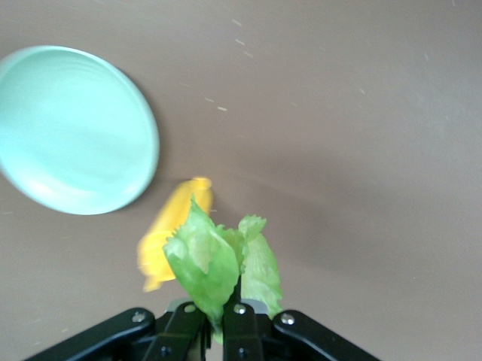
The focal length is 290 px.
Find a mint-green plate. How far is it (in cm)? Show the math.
Location: (79, 135)
Opposite edges: (79, 51), (79, 213)
Size in pixels = 213 − 51 = 162 px
Real size ≈ 19.6 cm
Distance from the camera = focal length × real size ÷ size in pixels = 290 × 19.6 ÷ 162 = 35.1 cm
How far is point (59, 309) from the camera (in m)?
0.460
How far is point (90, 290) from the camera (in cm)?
44.6
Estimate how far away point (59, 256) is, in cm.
42.5
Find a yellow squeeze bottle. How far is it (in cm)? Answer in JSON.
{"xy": [153, 263], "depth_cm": 24.6}
